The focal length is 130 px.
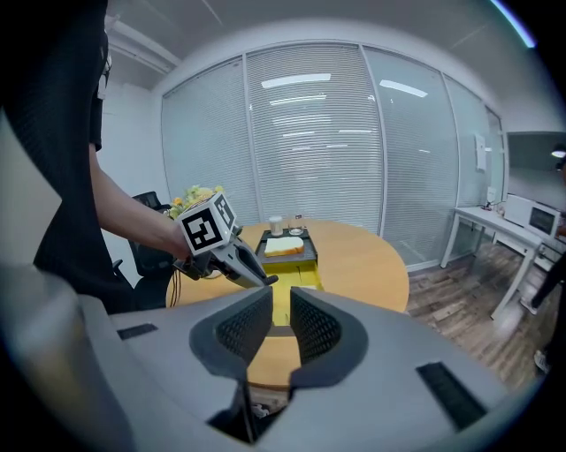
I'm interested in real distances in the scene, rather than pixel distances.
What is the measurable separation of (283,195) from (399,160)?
3.541 feet

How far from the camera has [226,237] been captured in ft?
0.604

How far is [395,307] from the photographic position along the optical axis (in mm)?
241

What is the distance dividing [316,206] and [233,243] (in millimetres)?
969

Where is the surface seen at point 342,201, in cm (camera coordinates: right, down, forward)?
(50.2, -19.1, 108.7)

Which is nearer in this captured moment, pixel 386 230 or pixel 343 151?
pixel 343 151

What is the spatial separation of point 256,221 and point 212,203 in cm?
106.4

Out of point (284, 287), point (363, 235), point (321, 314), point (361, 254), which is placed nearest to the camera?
point (321, 314)

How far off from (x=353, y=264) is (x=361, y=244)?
0.566 feet

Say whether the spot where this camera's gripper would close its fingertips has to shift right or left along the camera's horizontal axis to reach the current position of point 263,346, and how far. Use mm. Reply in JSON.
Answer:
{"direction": "left", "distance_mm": 35}

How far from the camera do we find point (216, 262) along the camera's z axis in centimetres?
21.0

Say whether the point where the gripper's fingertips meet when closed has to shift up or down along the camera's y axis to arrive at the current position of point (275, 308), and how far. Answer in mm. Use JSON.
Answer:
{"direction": "down", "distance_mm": 159}

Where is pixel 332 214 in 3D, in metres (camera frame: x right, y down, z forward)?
(0.419, -0.087, 1.131)

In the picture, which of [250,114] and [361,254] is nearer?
[361,254]

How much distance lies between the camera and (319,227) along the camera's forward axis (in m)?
0.819

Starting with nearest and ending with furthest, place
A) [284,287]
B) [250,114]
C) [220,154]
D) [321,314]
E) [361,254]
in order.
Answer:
[321,314] < [284,287] < [361,254] < [250,114] < [220,154]

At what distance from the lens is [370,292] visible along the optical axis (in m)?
0.309

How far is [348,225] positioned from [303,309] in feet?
2.678

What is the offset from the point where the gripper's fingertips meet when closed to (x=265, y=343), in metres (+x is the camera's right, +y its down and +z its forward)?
(-0.030, 0.192, 0.112)

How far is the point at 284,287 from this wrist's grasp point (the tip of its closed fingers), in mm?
298

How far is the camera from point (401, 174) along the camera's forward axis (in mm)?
917

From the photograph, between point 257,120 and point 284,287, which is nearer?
point 284,287

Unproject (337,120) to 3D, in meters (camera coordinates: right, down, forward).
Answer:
(0.429, -0.835, 0.879)

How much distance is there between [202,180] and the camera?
1168mm

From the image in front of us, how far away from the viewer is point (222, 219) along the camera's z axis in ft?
0.622

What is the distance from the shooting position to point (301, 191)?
1.101 meters

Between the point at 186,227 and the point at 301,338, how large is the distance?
200mm
